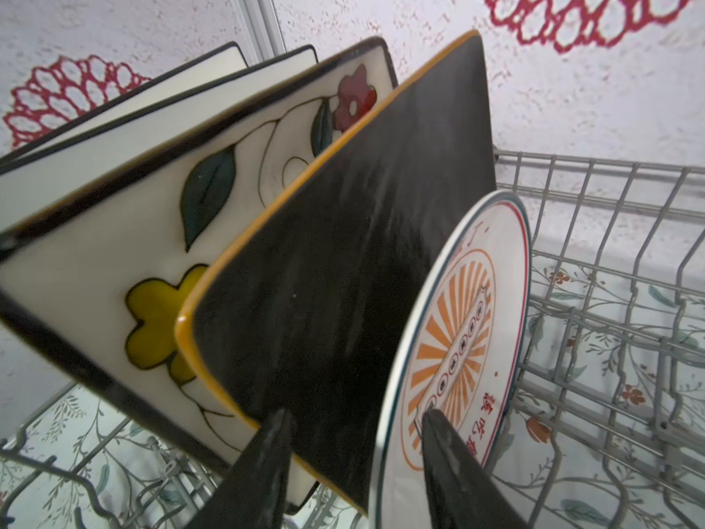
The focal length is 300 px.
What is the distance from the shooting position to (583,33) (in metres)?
0.24

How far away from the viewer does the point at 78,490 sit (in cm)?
25.5

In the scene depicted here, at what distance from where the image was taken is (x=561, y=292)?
28.0cm

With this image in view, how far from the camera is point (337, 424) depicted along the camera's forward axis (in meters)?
0.12

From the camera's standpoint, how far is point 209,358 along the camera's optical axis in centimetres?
7.5

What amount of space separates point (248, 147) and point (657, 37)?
0.31m

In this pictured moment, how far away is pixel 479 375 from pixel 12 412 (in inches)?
20.53

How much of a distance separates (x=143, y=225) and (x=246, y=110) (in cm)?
5.9

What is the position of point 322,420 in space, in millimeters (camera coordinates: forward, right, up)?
(116, -11, -56)

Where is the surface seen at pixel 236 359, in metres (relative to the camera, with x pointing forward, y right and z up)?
(0.082, -0.032, -0.024)

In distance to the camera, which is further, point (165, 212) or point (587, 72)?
point (587, 72)

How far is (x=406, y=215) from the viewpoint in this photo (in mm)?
137

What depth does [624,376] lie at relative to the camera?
0.698 feet

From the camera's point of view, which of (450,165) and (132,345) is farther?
(450,165)

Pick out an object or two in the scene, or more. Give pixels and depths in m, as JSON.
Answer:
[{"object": "small round plate", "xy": [464, 321], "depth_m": 0.159}, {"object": "dark square plate", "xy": [349, 251], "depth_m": 0.113}]

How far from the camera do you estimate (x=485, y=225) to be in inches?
5.60

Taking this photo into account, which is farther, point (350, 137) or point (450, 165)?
point (450, 165)

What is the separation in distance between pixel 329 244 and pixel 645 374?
10.59 inches
